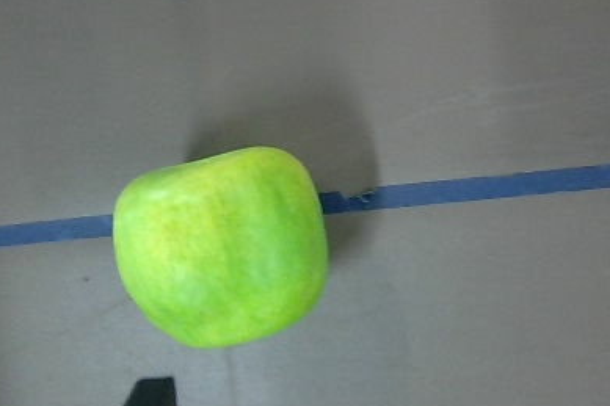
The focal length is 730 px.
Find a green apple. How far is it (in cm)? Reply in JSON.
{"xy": [220, 239], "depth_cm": 25.6}
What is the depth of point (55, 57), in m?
0.33
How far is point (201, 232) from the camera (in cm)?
25.6
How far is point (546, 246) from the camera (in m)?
0.31
